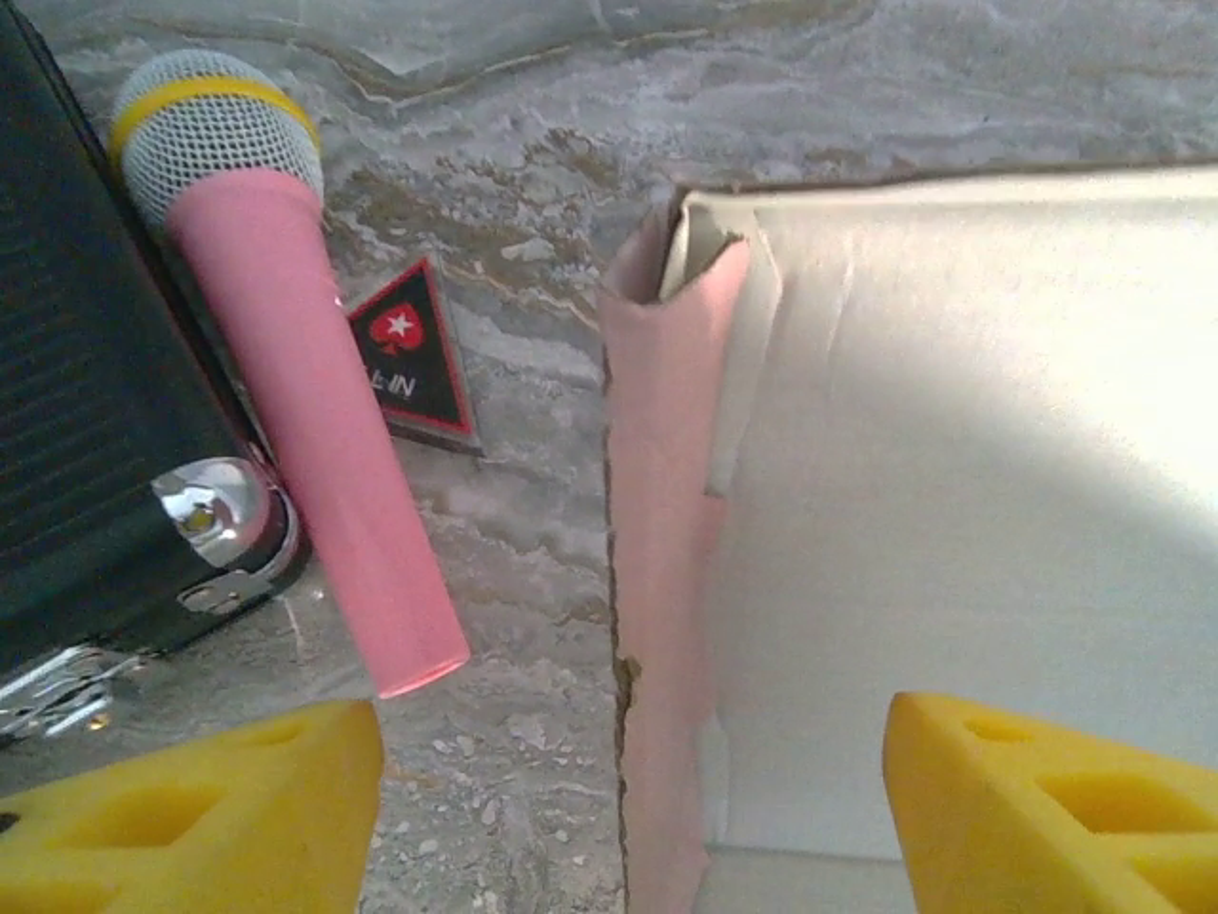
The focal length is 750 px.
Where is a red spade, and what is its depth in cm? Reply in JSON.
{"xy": [394, 332], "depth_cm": 21.3}
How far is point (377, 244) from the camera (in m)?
0.232
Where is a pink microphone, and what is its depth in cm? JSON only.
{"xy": [214, 147], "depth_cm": 18.2}
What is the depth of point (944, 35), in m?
0.295
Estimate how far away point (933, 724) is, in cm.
7.9
